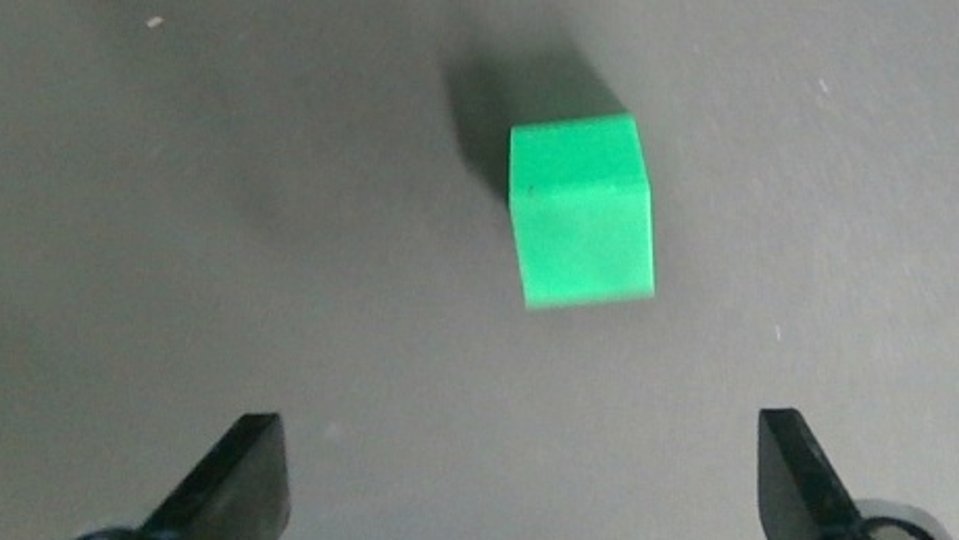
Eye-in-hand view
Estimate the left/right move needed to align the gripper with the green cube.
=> Roughly 0.5 inches to the right.
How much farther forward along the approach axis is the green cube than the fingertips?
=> Estimated 1.8 inches.
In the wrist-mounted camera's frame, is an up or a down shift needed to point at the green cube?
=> Needs to go up.
